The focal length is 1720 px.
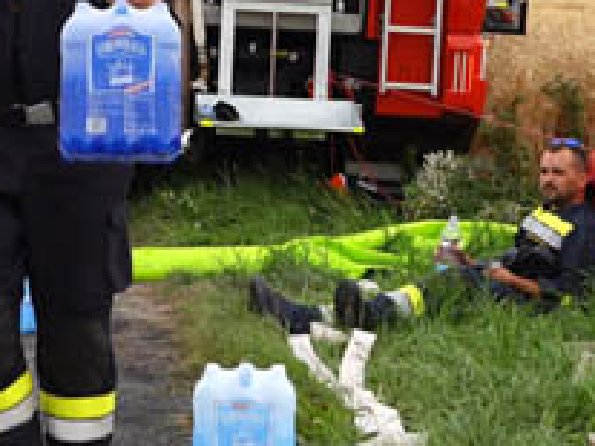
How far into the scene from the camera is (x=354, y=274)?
7936 mm

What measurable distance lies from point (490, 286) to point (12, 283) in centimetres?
272

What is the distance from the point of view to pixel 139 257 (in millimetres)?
8520

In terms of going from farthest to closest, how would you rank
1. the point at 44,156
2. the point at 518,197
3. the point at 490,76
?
the point at 490,76
the point at 518,197
the point at 44,156

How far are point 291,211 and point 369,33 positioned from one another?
1281 mm

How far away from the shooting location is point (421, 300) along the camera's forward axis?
6.80 m

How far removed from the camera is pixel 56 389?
4799 mm

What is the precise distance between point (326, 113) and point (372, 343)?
12.2 feet

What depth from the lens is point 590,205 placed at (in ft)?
23.2

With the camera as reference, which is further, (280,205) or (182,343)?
(280,205)

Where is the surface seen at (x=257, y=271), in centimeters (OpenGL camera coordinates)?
(-19, -23, -806)

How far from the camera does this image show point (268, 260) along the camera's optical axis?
8070 mm

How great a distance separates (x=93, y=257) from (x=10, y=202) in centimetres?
27

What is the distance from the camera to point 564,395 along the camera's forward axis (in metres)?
5.49

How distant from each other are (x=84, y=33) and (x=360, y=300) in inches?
96.1

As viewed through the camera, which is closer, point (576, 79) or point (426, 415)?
point (426, 415)

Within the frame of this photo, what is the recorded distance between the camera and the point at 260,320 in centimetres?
683

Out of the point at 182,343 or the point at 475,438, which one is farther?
the point at 182,343

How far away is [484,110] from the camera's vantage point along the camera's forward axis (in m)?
11.0

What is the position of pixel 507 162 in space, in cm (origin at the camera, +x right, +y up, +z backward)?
(131, 38, -1071)

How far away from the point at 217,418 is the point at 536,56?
9.01 m

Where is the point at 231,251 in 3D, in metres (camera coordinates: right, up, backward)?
(-0.33, -0.14, -8.50)

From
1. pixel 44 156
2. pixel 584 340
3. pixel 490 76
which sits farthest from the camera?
pixel 490 76
